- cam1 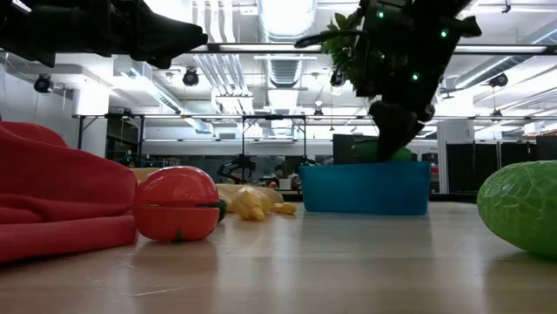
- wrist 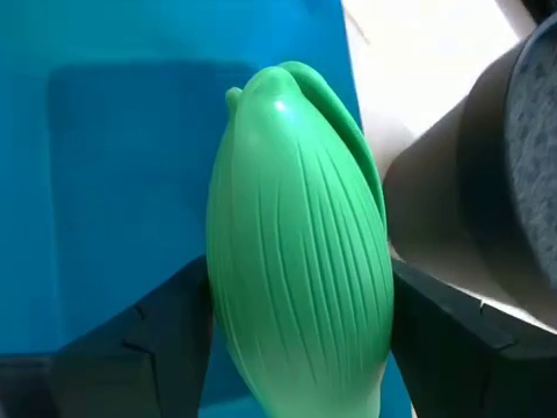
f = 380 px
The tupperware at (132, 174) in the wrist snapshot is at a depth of 17.4 centimetres.
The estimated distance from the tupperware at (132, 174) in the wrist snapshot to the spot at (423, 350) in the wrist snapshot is 14.3 centimetres.
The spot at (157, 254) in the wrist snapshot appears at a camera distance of 17.4 centimetres.
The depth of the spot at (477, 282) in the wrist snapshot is 15.4 centimetres.
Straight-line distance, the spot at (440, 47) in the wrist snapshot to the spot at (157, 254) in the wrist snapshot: 21.5 centimetres.
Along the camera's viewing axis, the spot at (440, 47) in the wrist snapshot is 24.4 centimetres out.
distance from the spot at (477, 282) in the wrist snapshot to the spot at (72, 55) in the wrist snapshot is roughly 20.0 centimetres
